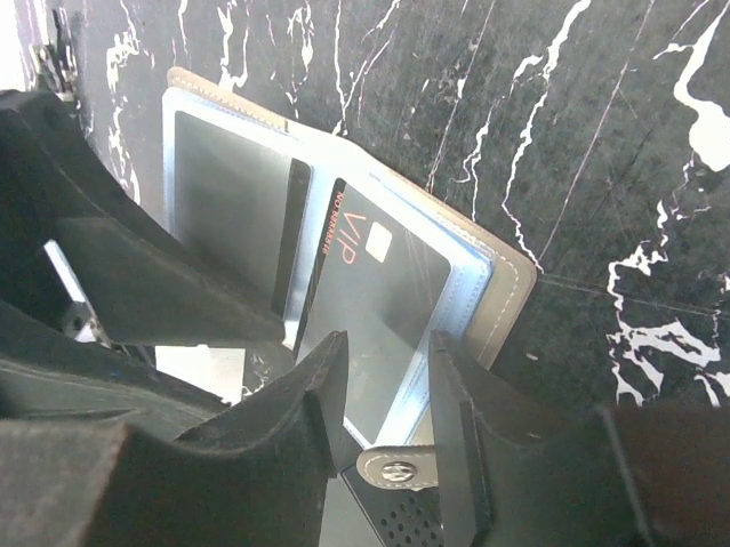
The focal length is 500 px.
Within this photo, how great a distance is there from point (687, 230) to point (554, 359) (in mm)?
48

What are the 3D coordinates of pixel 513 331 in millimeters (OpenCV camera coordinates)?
(43, 17, 139)

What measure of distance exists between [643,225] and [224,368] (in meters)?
0.231

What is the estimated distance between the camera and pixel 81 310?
0.207 metres

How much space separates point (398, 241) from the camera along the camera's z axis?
156 millimetres

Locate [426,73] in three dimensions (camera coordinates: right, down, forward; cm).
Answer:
(1.8, -5.7, 14.0)

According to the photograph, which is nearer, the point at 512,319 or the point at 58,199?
the point at 512,319

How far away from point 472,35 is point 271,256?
11.3 cm

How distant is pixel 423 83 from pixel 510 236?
0.166 ft

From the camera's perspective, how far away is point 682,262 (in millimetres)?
101

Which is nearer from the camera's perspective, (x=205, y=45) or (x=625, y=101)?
(x=625, y=101)

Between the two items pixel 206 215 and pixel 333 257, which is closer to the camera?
pixel 333 257

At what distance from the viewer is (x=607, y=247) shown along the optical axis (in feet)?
0.370

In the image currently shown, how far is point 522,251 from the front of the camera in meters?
0.130

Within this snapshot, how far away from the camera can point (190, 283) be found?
18.9 centimetres

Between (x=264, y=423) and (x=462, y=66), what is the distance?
4.04 inches

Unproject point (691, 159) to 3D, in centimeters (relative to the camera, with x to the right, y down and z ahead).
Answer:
(6.6, -2.3, 9.5)

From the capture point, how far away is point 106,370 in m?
0.143

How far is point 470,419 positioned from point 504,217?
0.069 m

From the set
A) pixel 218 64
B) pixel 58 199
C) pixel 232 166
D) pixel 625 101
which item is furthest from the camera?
pixel 218 64

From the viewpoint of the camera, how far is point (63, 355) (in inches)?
5.42

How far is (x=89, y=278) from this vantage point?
0.191 m

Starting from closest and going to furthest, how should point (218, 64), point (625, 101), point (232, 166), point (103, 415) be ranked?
point (625, 101) < point (103, 415) < point (232, 166) < point (218, 64)
